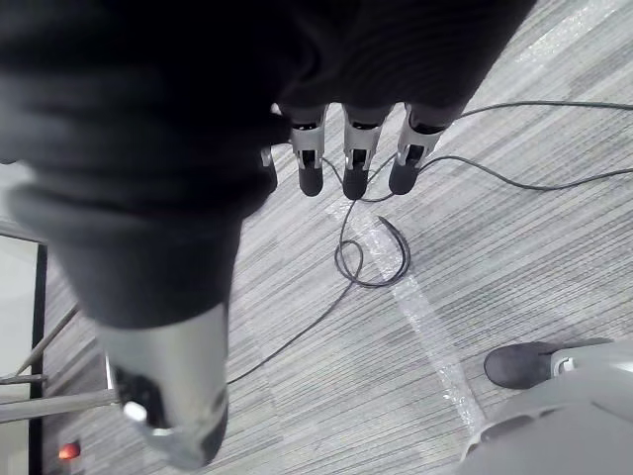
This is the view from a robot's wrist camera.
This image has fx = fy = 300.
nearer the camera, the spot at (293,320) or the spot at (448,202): The spot at (448,202)
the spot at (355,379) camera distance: 611 millimeters
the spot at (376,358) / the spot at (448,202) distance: 341 millimeters
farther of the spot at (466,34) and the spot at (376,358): The spot at (376,358)
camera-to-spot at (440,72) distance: 69 millimeters
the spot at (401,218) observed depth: 635 millimeters
